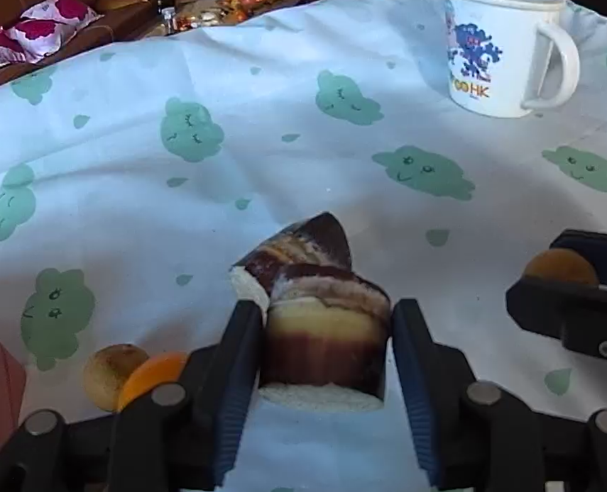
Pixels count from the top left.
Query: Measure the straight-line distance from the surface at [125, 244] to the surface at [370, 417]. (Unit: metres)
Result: 0.156 metres
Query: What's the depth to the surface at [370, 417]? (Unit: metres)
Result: 0.147 metres
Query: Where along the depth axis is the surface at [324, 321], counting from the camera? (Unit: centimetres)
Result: 10.9 centimetres
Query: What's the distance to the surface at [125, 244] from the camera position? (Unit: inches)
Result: 8.8 inches
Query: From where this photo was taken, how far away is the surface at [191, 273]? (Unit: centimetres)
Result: 20.7 centimetres
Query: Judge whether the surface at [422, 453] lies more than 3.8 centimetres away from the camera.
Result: yes
